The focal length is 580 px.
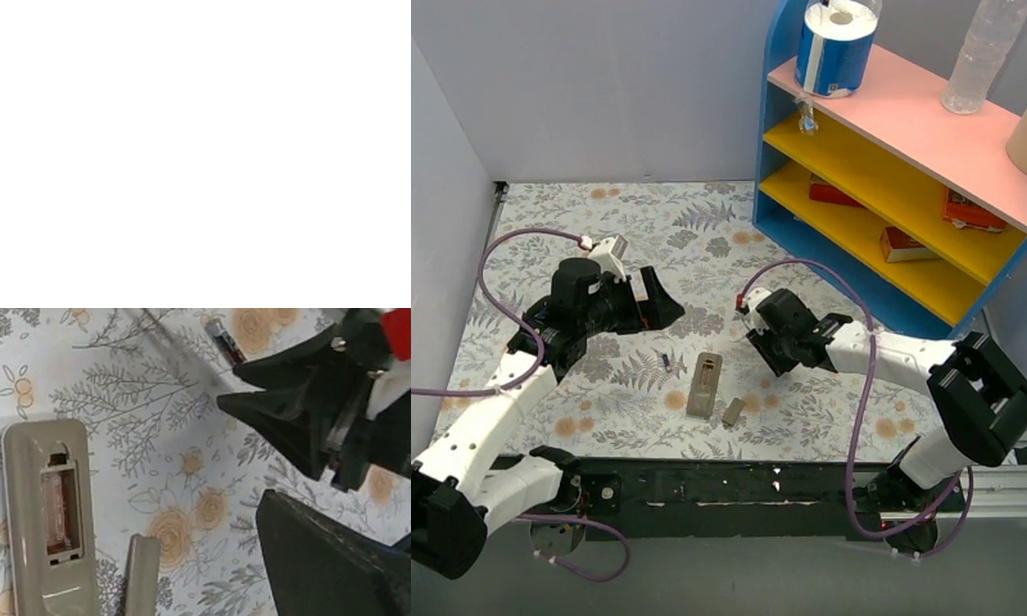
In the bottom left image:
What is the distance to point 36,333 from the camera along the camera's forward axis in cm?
30.9

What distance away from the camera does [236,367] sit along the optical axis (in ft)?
1.248

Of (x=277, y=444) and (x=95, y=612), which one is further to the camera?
(x=277, y=444)

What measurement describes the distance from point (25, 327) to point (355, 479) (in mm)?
195

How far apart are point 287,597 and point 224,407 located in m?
0.248

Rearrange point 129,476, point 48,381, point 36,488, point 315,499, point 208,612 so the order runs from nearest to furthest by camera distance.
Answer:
1. point 36,488
2. point 48,381
3. point 129,476
4. point 208,612
5. point 315,499

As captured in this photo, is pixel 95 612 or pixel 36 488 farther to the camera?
pixel 95 612

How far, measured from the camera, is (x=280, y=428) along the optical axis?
0.353 meters

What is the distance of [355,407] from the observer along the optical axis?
273mm

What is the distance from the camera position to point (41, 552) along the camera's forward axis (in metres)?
0.298

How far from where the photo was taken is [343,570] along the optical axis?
106 mm

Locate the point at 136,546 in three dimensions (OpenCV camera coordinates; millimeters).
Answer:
(-44, 54, 365)

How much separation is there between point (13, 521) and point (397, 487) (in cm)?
40.8

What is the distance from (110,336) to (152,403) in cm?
5.3

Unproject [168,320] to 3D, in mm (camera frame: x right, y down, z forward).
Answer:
(-24, -94, 378)

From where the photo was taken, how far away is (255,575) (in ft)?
1.481

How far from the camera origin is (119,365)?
1.153 ft

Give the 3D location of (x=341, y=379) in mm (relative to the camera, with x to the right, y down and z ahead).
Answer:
(61, -38, 275)

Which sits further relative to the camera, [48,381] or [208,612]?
[208,612]

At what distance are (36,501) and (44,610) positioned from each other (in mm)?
60

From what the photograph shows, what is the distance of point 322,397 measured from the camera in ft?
0.904

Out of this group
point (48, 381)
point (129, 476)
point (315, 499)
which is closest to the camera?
point (48, 381)

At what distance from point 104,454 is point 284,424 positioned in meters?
0.108
